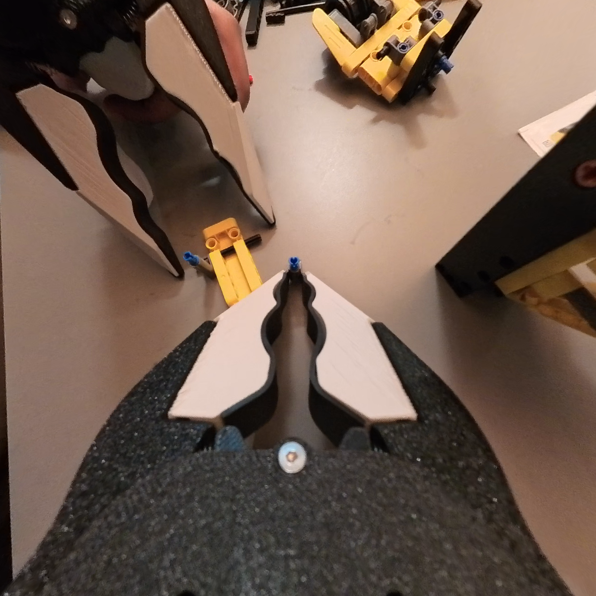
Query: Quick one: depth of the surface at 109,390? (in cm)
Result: 15.4 cm
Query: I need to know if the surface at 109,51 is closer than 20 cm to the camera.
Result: yes
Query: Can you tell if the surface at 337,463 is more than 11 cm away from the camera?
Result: no
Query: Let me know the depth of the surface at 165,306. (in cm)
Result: 16.3 cm
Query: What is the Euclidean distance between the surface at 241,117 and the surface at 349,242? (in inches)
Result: 3.5 in
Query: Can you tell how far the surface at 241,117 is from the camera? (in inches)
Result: 5.1 in
